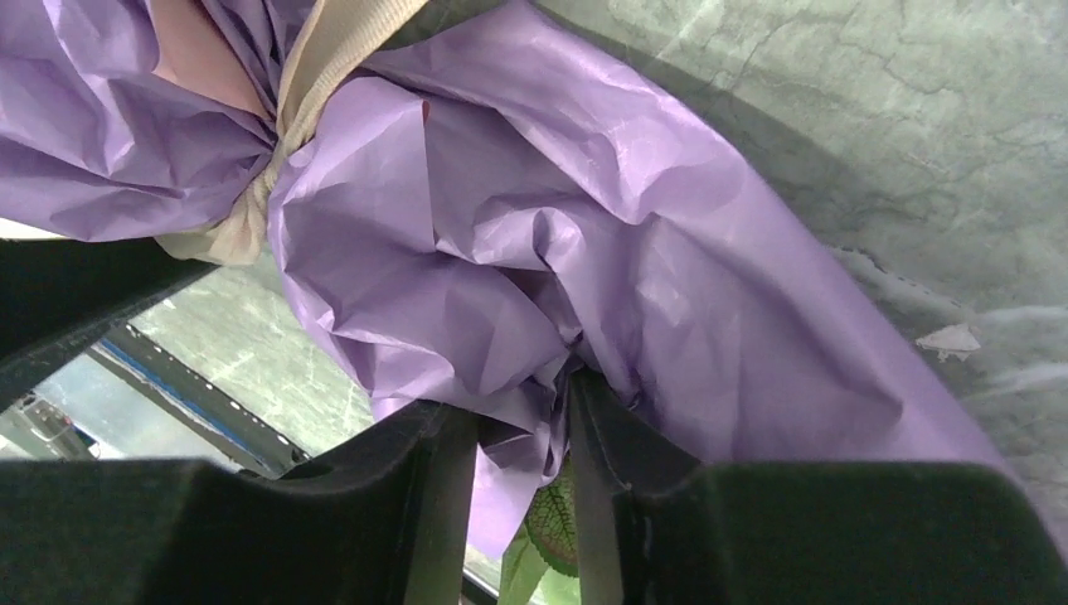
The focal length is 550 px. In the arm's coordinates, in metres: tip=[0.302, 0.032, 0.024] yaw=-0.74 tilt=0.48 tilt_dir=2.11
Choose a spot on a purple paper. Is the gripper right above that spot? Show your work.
Purple paper: at (543, 230)
Where the gripper would land: (551, 327)
Error right in the image: about 0.009 m
Error up in the image: about 0.053 m
Image right, in the arm's axes = (cos(yaw), sin(yaw)) = (cos(-0.74), sin(-0.74)) = (0.738, -0.674)
Image up, in the arm's axes = (-sin(yaw), cos(yaw)) = (0.674, 0.738)
Move = error right * image right + error up * image up = 0.009 * (0.738, -0.674) + 0.053 * (0.674, 0.738) = (0.042, 0.033) m
Goal = tip + move = (0.302, 0.032) + (0.042, 0.033) = (0.344, 0.065) m
Length of the move = sqrt(0.042^2 + 0.033^2) = 0.053 m
Lined up (within 0.02 m)? 0.053 >= 0.02, so no
